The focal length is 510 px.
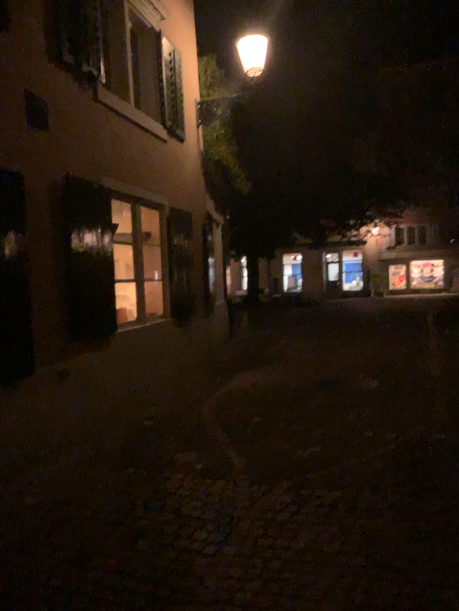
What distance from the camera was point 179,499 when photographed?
323 cm

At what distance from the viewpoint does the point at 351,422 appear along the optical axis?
4.58 metres

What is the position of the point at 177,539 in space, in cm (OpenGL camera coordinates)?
(-28, -131, -279)

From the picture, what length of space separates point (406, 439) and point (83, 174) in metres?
3.70

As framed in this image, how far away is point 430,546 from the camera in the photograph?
2.55 metres

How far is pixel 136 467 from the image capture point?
3738mm

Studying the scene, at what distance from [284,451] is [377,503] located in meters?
1.06

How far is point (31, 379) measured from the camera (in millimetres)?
4000

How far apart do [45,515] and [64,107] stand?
3.38 metres

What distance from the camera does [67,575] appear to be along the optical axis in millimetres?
2516

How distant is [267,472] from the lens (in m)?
3.60

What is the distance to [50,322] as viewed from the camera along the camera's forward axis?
13.8 ft

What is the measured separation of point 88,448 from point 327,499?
1988mm

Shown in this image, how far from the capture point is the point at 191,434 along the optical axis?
445 centimetres

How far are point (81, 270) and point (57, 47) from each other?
1960 millimetres

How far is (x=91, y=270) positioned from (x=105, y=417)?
139 cm

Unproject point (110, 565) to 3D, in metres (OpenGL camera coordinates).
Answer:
(-0.60, -1.35, -2.58)

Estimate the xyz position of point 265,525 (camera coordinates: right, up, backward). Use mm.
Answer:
(209, -1284, -2904)
